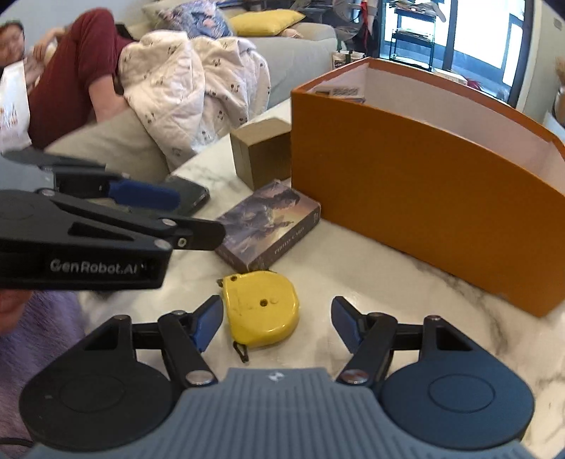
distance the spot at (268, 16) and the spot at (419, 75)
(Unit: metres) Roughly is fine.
1.52

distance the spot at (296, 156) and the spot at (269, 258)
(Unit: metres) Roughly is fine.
0.09

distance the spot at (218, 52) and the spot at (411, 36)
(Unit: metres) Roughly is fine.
2.14

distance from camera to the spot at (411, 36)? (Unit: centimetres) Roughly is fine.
167

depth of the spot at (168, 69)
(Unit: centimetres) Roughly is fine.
61

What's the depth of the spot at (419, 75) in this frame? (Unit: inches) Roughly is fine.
10

